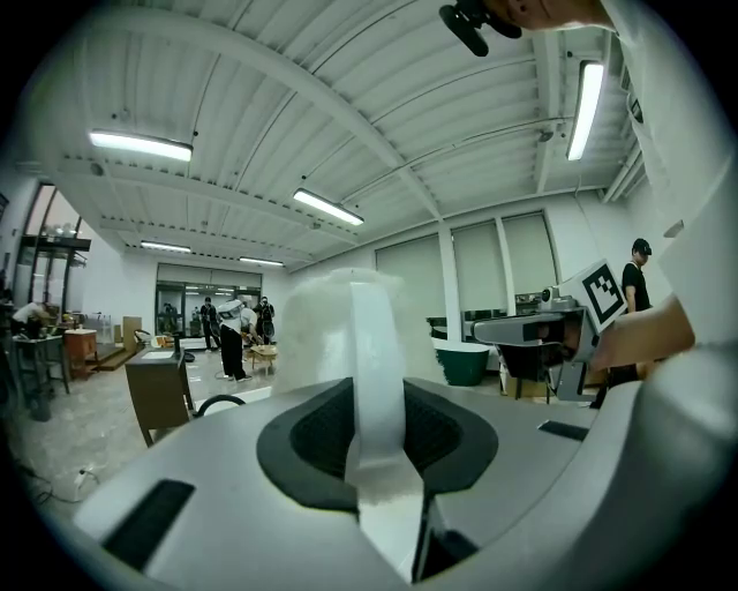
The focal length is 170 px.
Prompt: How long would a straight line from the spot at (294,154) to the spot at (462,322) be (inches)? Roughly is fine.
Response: 133 inches

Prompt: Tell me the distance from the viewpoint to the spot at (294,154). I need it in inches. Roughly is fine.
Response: 60 inches

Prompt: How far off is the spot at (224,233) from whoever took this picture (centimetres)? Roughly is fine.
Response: 285 centimetres

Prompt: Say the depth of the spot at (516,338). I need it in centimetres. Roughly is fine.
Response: 15 centimetres

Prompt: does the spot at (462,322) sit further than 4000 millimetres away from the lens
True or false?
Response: False

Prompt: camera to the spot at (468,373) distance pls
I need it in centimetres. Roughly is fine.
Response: 204 centimetres

